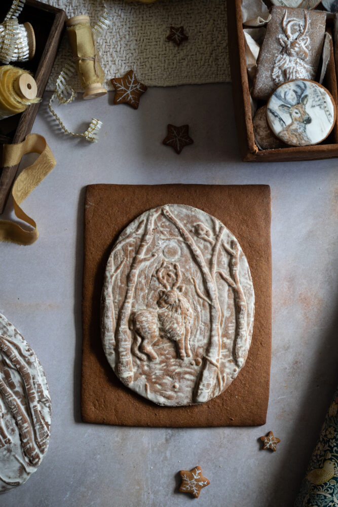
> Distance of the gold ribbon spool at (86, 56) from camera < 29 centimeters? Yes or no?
No.
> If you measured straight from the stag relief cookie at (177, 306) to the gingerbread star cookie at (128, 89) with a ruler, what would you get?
As the crow flies, the stag relief cookie at (177, 306) to the gingerbread star cookie at (128, 89) is 19.4 centimeters.
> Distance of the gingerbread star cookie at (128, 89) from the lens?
The gingerbread star cookie at (128, 89) appears at a camera distance of 47.7 centimeters.
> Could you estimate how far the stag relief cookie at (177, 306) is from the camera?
The camera is separated from the stag relief cookie at (177, 306) by 44.5 centimeters.
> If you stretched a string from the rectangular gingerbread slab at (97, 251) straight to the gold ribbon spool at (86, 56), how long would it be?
The Euclidean distance from the rectangular gingerbread slab at (97, 251) to the gold ribbon spool at (86, 56) measures 16.5 centimeters.
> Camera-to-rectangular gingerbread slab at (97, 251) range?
The camera depth at the rectangular gingerbread slab at (97, 251) is 46.6 centimeters.
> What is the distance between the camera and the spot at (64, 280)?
The camera sees the spot at (64, 280) at a depth of 47.4 centimeters.
